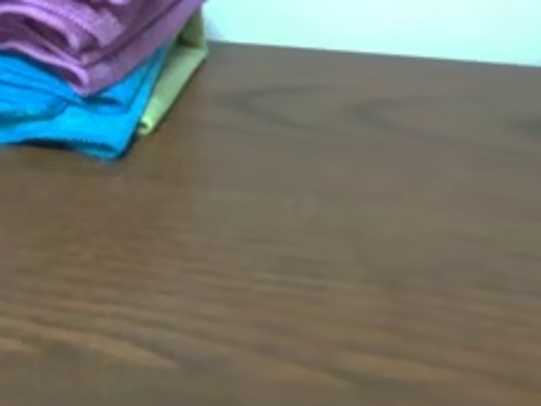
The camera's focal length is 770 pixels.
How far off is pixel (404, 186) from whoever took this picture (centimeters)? 46.1 cm
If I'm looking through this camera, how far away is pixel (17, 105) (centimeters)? 44.3 cm
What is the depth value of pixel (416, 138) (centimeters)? 50.9 cm
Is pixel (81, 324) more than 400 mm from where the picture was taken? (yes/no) no
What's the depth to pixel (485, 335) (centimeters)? 35.9 cm
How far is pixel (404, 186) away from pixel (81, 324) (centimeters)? 21.2 cm
